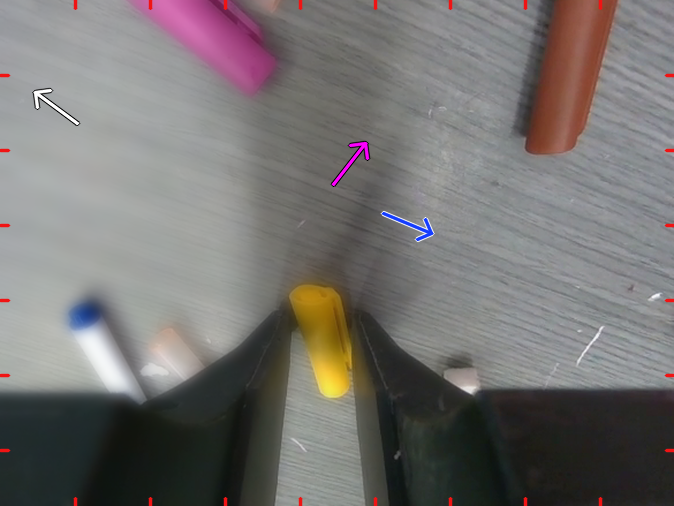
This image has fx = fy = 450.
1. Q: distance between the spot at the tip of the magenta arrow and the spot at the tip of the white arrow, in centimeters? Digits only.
8.7
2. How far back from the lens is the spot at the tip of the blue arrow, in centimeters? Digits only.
13.4
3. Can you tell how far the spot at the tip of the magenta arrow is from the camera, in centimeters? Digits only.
12.1
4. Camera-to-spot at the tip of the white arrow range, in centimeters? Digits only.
11.5
